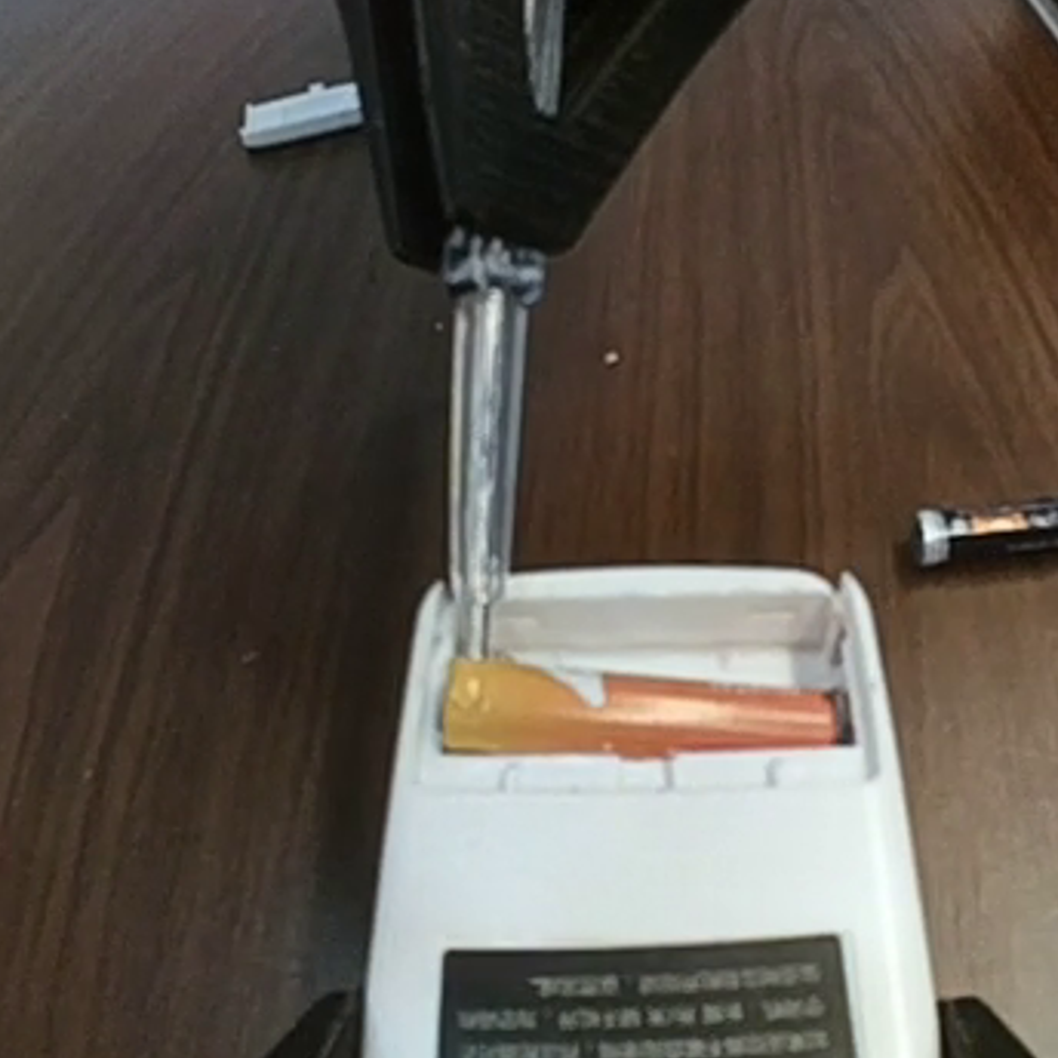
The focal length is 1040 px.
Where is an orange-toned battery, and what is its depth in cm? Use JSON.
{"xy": [509, 708], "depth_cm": 11.0}
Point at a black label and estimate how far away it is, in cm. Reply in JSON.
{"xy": [733, 1025], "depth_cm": 8.3}
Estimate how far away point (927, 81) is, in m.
0.31
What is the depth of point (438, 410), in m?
0.21
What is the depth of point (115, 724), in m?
0.17
